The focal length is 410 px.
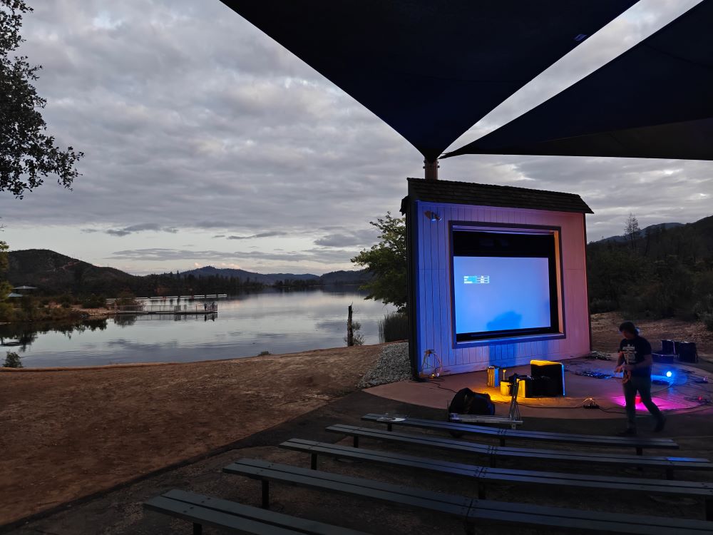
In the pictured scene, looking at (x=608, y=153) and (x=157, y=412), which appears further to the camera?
(x=608, y=153)

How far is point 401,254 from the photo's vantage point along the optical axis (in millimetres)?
22656

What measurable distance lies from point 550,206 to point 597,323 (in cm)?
1115

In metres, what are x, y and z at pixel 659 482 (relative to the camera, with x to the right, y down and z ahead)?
(2.19, 1.55, 2.96)

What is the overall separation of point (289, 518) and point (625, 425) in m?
5.00

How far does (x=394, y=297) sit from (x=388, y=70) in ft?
54.6

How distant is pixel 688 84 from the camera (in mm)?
5988

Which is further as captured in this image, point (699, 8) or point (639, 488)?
point (699, 8)

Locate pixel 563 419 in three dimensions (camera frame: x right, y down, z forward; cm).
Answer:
(299, 218, 590)

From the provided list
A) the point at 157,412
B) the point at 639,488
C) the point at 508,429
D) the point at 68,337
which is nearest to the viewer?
the point at 639,488

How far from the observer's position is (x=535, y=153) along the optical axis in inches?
439

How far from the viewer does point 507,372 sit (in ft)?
30.4

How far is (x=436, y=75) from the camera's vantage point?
23.1 ft

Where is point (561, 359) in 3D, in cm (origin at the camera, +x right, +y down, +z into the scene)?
(529, 236, 1056)

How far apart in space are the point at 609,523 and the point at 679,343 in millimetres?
10031

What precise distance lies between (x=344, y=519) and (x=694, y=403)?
648 cm

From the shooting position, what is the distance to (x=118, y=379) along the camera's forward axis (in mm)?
9148

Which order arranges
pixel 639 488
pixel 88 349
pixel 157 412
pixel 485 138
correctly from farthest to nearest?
pixel 88 349 > pixel 485 138 > pixel 157 412 > pixel 639 488

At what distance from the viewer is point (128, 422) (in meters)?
6.10

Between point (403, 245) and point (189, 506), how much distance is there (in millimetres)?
20893

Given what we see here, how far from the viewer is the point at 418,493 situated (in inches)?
108

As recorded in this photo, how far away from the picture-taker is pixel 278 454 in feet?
14.9

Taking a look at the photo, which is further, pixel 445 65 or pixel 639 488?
pixel 445 65
